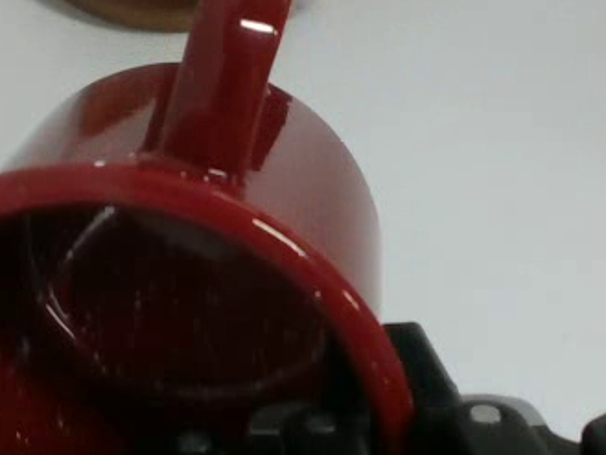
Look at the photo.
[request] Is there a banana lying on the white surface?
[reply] No, there is no banana in view.
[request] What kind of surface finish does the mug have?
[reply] Smooth and glossy
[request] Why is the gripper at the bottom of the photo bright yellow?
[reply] It isn't yellow; the gripper is black with some grey parts.
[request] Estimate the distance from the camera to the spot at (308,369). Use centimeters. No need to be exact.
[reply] 23 centimeters.
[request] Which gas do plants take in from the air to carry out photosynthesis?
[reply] Plants take in carbon dioxide for photosynthesis.
